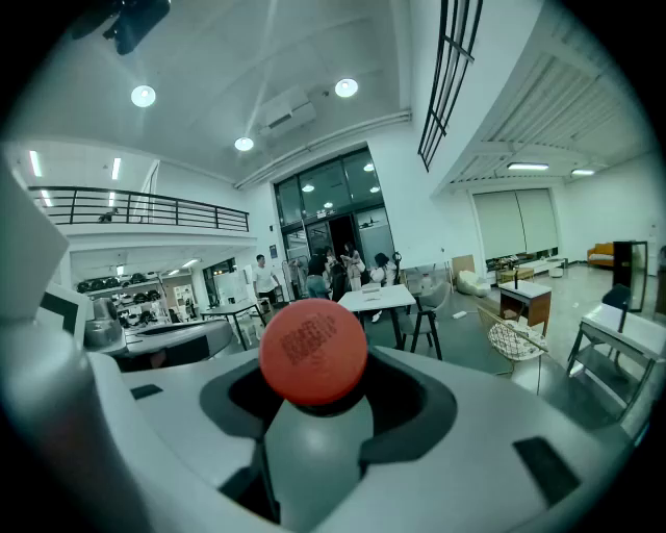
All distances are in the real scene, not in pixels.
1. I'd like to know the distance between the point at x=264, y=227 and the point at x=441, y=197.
Somewhere around 5.43 metres.
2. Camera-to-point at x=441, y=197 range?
Around 3.34 metres.
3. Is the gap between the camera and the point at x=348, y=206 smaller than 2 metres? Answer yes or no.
No.
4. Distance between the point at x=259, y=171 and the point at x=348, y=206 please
Around 3.16 metres.
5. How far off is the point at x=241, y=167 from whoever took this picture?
The camera is 4.43 metres from the point at x=241, y=167.
